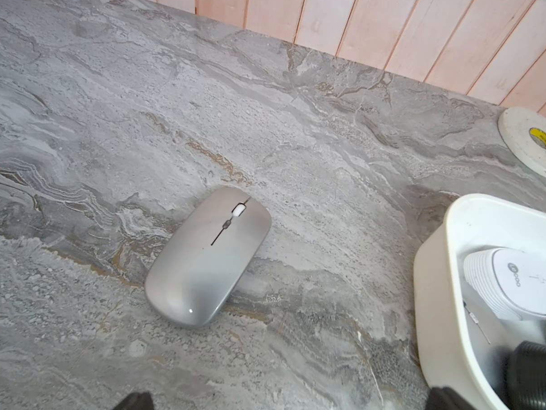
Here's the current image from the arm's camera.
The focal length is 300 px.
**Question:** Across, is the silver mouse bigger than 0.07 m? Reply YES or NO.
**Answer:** NO

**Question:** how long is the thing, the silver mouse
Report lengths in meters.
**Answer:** Around 0.104 m

